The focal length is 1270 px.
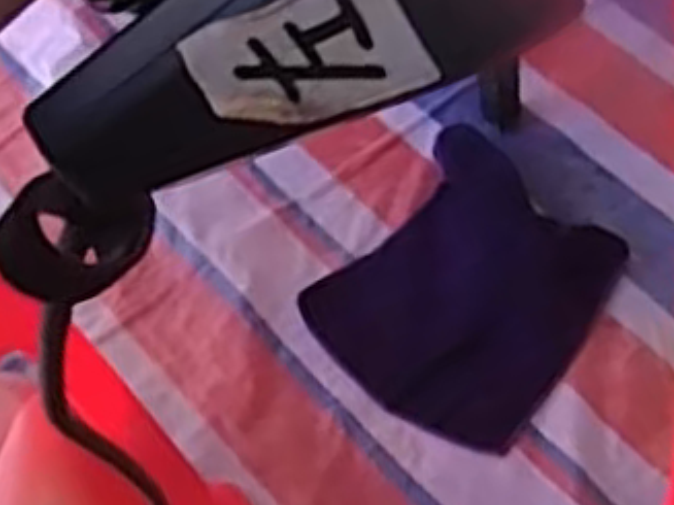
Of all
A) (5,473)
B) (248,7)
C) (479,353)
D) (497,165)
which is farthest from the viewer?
(497,165)

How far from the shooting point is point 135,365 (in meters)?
1.178

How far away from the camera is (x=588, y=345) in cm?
109.5

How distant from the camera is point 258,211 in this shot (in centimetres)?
127.1

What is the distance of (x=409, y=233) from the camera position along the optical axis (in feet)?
3.981

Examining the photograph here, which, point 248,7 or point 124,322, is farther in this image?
point 124,322

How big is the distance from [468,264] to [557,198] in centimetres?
15.0

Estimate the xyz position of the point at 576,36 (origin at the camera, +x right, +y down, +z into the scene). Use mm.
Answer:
(235, -214, 1242)

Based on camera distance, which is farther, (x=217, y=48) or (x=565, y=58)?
(x=565, y=58)

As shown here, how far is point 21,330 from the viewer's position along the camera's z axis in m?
0.720

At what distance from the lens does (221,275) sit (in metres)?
1.227

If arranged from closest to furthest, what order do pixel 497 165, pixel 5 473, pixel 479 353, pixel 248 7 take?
pixel 248 7, pixel 5 473, pixel 479 353, pixel 497 165

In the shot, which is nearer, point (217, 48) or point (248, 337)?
point (217, 48)

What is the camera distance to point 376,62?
160 millimetres

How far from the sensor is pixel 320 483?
1.080 meters

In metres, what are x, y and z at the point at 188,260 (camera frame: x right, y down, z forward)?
(-0.142, 0.008, 1.245)

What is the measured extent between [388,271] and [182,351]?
20.4 cm

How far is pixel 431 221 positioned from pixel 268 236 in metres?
0.160

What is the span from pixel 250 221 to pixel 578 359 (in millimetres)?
363

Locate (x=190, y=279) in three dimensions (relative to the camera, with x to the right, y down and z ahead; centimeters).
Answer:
(-13.9, 2.6, 123.5)

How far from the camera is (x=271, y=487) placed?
108.2cm

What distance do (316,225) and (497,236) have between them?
0.188 meters

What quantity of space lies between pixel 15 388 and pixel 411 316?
1.320 ft
